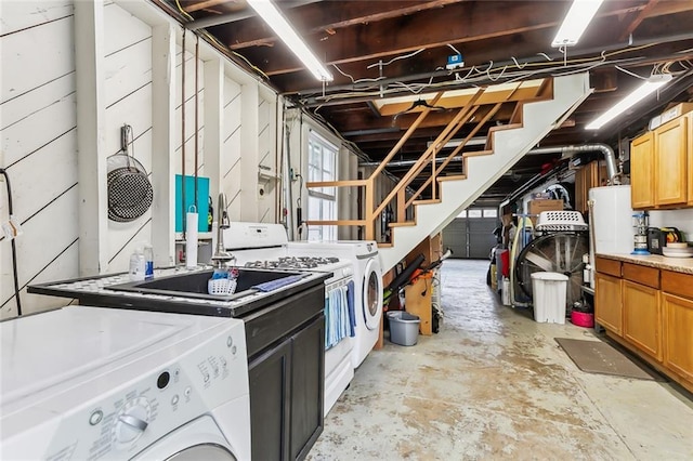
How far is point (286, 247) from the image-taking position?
3150 millimetres

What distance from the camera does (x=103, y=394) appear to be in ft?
1.87

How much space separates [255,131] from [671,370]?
4.06 metres

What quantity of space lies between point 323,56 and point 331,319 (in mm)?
2328

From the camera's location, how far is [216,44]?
264cm

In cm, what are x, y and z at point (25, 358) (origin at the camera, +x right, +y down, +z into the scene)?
(-72, 29, 75)

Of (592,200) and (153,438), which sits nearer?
(153,438)

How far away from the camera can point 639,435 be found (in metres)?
2.05

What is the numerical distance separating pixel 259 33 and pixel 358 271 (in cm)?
206

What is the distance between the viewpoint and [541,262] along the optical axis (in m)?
5.09

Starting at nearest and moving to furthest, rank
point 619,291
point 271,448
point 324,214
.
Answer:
point 271,448, point 619,291, point 324,214

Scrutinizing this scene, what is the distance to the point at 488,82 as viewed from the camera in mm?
3232

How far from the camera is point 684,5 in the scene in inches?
93.3

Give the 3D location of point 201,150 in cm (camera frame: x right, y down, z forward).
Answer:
(-116, -64, 268)

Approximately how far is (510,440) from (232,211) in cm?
268

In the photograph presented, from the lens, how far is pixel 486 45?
9.85ft

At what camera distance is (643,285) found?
3.12 meters

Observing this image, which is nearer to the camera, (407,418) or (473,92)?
(407,418)

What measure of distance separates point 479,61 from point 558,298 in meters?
3.40

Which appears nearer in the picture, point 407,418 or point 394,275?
point 407,418

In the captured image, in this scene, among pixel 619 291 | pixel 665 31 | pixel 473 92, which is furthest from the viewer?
pixel 473 92

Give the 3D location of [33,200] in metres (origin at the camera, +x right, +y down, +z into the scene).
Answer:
(-1.49, -0.14, 1.59)

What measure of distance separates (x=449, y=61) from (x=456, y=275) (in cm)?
755
